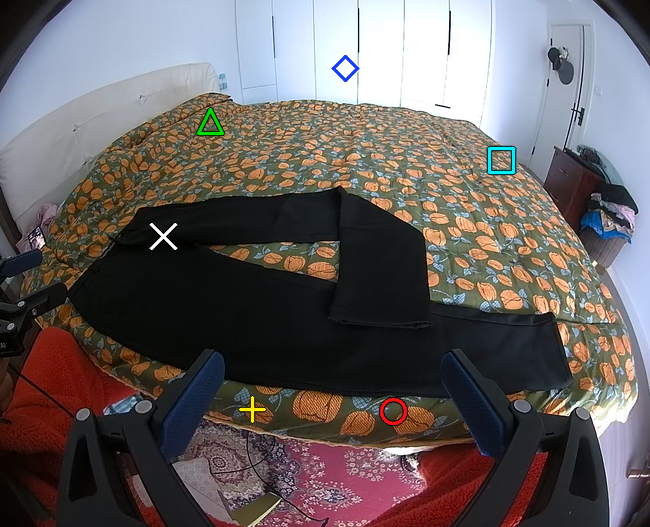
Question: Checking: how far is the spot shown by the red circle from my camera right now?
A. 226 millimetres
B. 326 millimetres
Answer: A.

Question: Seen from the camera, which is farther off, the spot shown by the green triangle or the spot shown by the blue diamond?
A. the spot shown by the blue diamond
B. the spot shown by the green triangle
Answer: A.

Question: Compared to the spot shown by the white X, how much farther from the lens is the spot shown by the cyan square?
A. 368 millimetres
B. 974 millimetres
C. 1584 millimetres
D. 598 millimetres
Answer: A.

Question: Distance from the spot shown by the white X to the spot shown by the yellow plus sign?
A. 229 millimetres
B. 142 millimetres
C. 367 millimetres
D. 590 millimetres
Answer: C.

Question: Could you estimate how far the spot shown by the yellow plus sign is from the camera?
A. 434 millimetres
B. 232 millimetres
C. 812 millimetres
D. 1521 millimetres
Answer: B.

